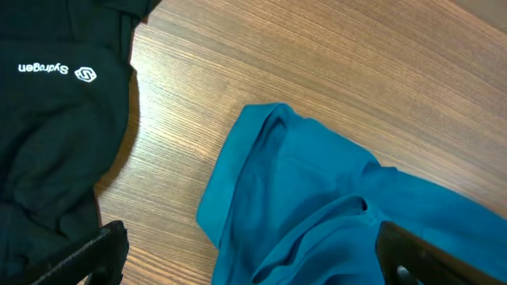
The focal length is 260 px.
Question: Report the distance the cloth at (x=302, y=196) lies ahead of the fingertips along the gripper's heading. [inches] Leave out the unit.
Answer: 7.1

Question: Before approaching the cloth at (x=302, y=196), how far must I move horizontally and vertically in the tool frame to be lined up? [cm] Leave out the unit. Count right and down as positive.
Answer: [5.9, 12.3]

